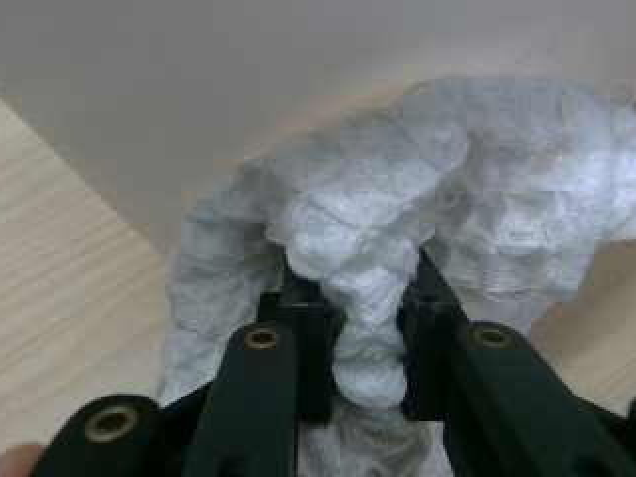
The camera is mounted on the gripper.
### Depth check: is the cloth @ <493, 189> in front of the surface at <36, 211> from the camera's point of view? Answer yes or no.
Yes.

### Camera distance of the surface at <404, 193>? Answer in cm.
8.0 centimeters.

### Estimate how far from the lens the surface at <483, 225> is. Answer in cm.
9.2 centimeters.

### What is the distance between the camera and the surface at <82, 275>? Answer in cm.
17.2 centimeters.

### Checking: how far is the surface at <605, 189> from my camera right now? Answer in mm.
88 millimeters.

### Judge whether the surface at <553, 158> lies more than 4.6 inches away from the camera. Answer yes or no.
No.

